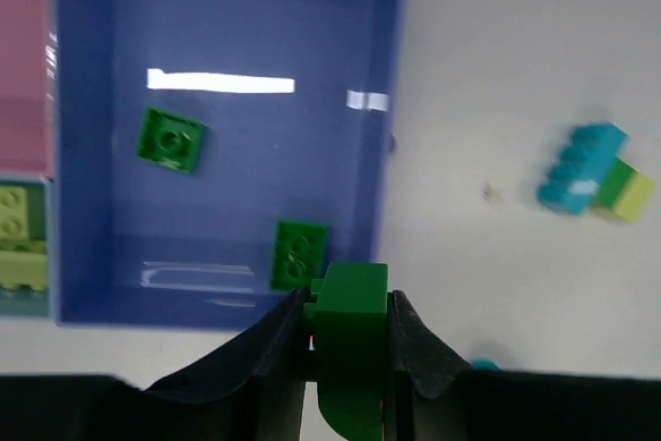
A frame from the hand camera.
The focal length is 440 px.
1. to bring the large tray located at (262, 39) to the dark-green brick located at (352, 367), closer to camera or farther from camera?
closer
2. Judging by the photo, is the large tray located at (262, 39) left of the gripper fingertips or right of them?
left
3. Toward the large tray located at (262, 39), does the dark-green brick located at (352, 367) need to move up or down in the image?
up
